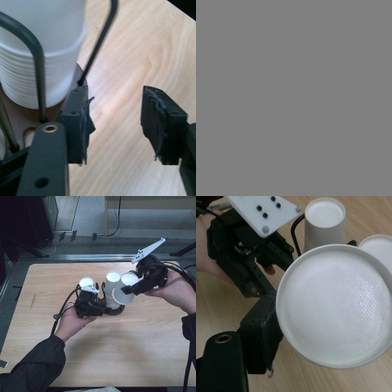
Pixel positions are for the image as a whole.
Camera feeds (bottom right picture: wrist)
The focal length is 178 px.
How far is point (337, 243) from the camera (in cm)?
25.9
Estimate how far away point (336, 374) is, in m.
0.309
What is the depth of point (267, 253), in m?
0.226
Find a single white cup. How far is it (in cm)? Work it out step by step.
Position in the image: (340, 304)
Opposite edges: (294, 262), (384, 352)
Size in pixels = √((384 − 294)² + (352 − 262)²) = 127 px
Real size ≈ 5.5 cm
Distance from the camera = focal length × real size ÷ size in pixels = 178 × 5.5 ÷ 127 = 7.7 cm
